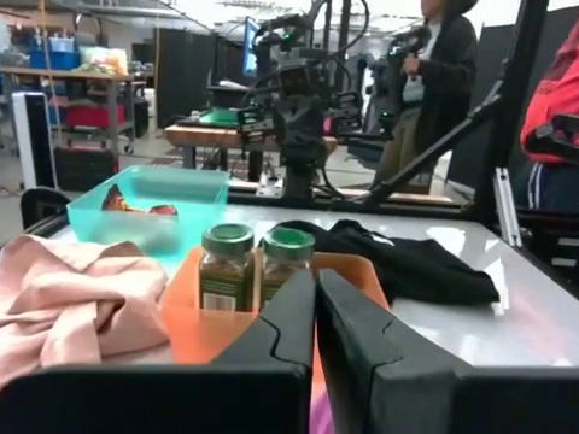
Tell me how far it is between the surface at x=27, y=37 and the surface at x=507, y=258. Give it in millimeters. Close to 4822 millimeters.
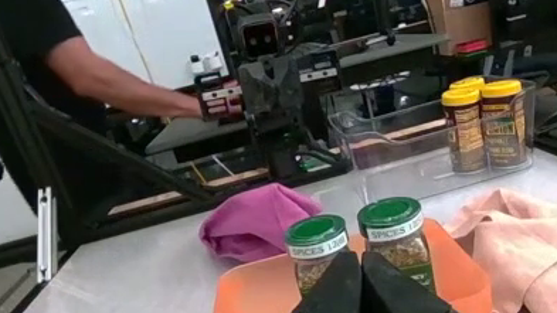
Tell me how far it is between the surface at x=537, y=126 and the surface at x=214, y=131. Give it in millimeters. Close to 741 millimeters.
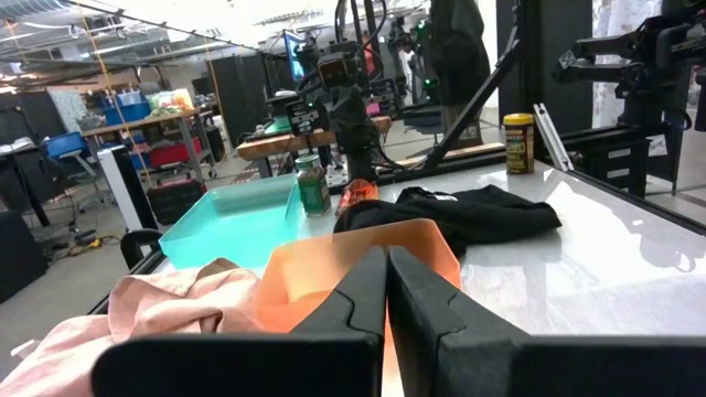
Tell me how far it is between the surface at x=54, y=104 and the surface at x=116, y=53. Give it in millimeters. Close to 877 millimeters.
